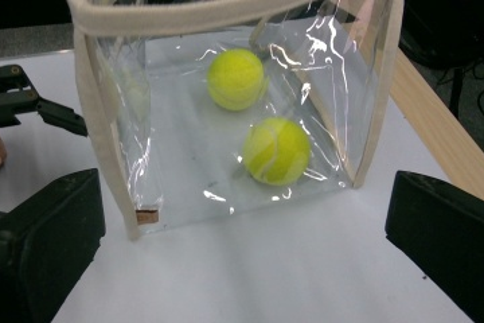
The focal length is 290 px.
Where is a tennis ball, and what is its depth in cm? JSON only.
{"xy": [276, 152], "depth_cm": 26.7}
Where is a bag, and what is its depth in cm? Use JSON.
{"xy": [199, 77], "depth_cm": 37.2}
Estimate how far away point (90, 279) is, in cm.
25.5
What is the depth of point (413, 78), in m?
0.438
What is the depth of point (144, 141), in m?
0.323
